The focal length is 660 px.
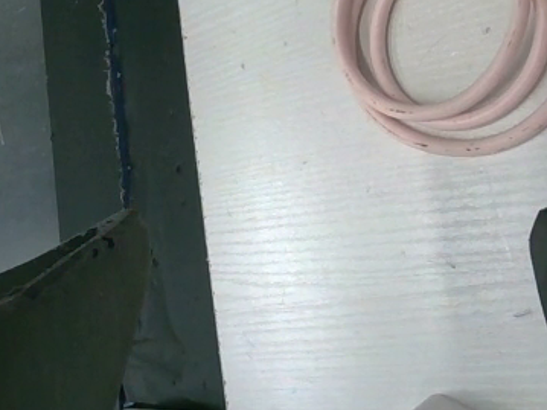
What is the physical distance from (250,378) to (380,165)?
0.132 metres

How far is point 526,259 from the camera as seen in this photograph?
25.4 cm

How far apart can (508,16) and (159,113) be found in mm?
209

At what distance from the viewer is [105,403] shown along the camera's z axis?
13.1 cm

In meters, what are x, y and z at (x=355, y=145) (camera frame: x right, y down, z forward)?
(0.039, -0.028, 0.302)

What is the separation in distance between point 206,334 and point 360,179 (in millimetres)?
131

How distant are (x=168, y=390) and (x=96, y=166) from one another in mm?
141

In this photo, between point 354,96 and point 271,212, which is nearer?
point 354,96

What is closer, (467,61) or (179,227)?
(467,61)

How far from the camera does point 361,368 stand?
11.98 inches

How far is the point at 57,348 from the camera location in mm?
110

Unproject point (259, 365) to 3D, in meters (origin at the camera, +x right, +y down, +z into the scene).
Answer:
(-0.006, 0.080, 0.342)

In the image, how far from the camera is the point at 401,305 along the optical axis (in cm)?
29.0

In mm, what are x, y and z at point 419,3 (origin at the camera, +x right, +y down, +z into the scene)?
(64, -88, 277)

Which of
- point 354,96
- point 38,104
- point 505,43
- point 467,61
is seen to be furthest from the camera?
point 38,104

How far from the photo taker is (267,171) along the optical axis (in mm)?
335

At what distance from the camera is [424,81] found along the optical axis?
278 millimetres

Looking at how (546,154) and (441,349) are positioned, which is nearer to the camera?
(546,154)

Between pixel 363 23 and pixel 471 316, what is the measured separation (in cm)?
13.8

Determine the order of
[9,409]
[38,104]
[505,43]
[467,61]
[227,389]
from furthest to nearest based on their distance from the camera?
[38,104] > [227,389] > [467,61] > [505,43] > [9,409]

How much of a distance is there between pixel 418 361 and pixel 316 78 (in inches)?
5.45

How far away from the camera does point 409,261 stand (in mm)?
287

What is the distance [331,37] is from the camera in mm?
295
